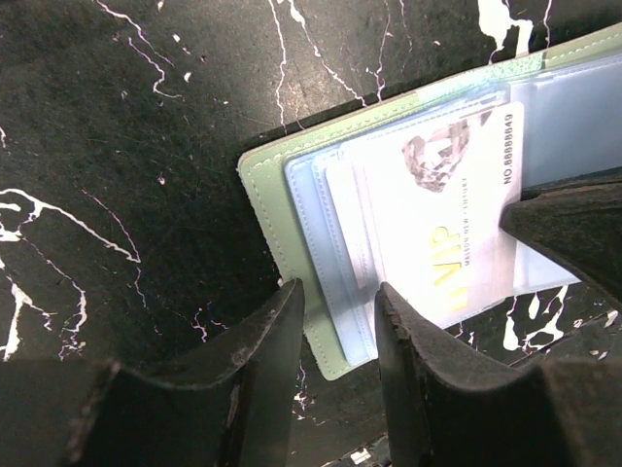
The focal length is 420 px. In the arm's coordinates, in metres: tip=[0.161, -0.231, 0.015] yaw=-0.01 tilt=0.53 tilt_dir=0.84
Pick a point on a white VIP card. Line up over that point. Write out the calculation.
White VIP card: at (439, 165)
Spot straight below the gripper: (335, 287)
Gap right in the image ≈ 0.036 m
Gap up in the image ≈ 0.042 m
Image right, in the arm's axes = (cos(yaw), sin(yaw)) = (cos(-0.01), sin(-0.01)) = (1.000, -0.010)
Image up, in the arm's axes = (-sin(yaw), cos(yaw)) = (0.010, 1.000)
Move = gap right × image right + gap up × image up = 0.036 × (1.000, -0.010) + 0.042 × (0.010, 1.000) = (0.036, 0.042) m
Goal = tip + move = (0.161, -0.231) + (0.036, 0.042) = (0.197, -0.189) m
Distance to move = √(0.036² + 0.042²) = 0.055 m
Lined up already (within 0.02 m)? 0.055 ≥ 0.02, so no
